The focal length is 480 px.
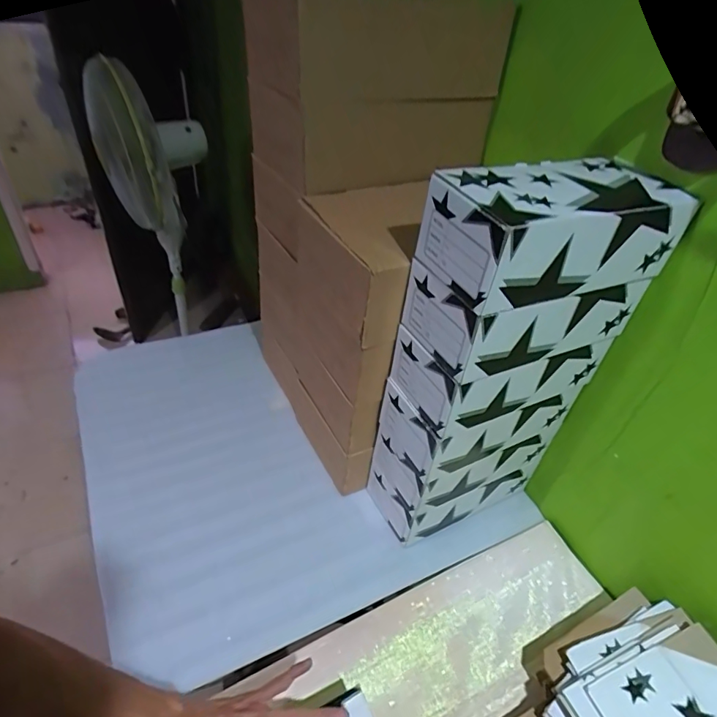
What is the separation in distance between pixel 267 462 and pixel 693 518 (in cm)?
65.1

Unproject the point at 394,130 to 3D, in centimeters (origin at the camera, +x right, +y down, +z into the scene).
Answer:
(4.9, -30.8, 65.0)

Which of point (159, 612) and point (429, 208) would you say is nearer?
point (429, 208)

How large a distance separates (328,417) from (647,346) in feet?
1.542

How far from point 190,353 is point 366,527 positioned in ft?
1.877

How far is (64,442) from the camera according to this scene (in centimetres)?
179.3

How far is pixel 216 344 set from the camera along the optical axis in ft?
3.611

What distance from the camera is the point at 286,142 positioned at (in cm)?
73.0

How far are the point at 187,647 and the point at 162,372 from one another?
1.890 feet

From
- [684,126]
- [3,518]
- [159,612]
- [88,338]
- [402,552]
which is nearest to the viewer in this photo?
[684,126]

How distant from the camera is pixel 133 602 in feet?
2.218

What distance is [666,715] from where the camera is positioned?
524 mm

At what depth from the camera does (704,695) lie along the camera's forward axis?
53.8 centimetres

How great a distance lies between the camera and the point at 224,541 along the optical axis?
2.490ft

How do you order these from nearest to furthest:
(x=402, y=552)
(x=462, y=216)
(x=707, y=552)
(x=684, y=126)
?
1. (x=462, y=216)
2. (x=684, y=126)
3. (x=707, y=552)
4. (x=402, y=552)

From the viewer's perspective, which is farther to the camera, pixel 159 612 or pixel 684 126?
pixel 159 612

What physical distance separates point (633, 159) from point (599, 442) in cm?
39.3

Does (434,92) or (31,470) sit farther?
(31,470)

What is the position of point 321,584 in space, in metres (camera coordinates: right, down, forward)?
(-0.055, 0.339, 0.712)

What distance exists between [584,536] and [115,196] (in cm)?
161.8

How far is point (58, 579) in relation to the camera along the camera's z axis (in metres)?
1.508

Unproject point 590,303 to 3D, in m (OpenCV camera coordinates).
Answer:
(0.260, -0.061, 0.536)

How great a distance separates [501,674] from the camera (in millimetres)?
648
